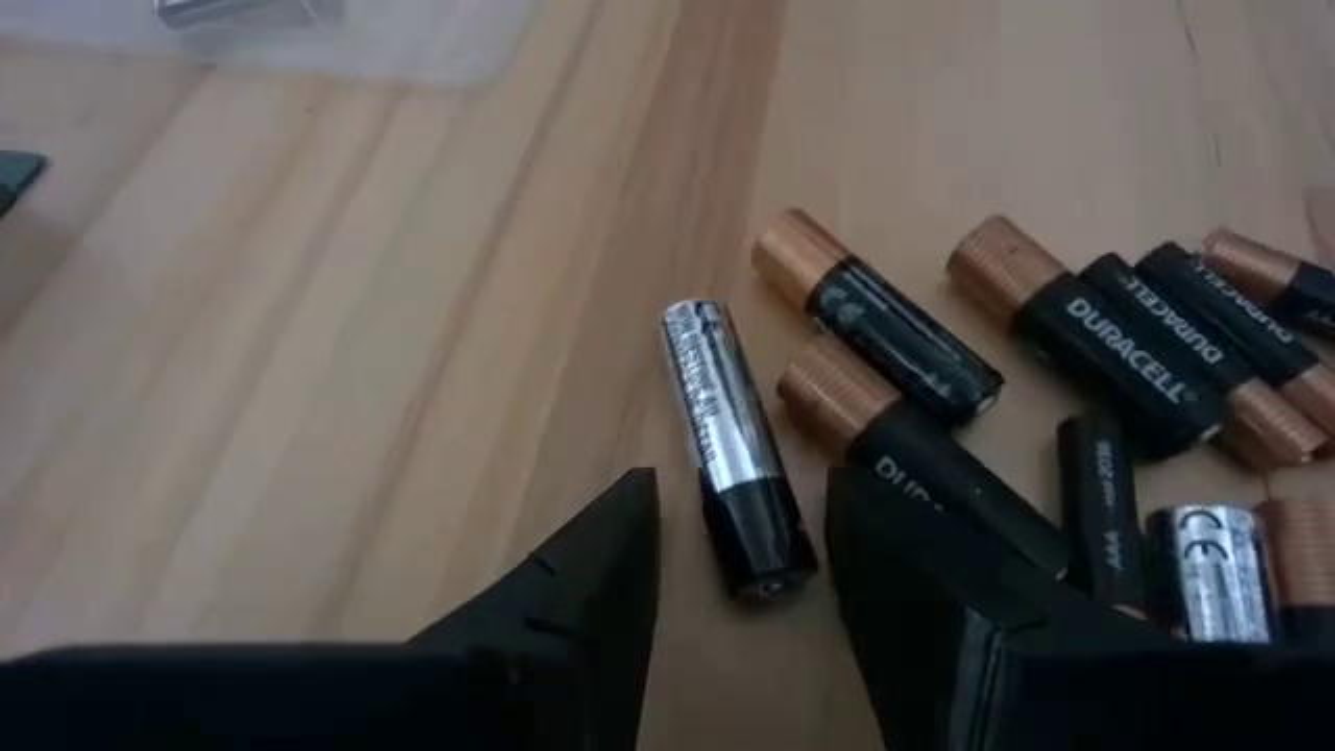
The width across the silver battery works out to 12 millimetres.
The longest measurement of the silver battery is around 50 millimetres.
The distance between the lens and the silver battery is 103 millimetres.
